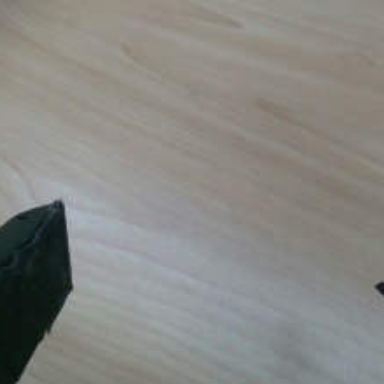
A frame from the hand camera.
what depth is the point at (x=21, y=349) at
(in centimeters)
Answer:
7.3 cm
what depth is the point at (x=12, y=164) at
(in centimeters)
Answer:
20.0 cm
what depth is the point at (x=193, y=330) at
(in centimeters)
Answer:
15.6 cm
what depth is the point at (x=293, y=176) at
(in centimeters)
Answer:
18.8 cm
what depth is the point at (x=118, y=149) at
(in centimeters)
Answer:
20.1 cm
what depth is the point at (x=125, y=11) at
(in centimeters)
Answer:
25.4 cm
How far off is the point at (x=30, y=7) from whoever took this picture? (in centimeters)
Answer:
26.0 cm
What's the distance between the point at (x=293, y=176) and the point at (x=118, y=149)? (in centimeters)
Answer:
9.1 cm
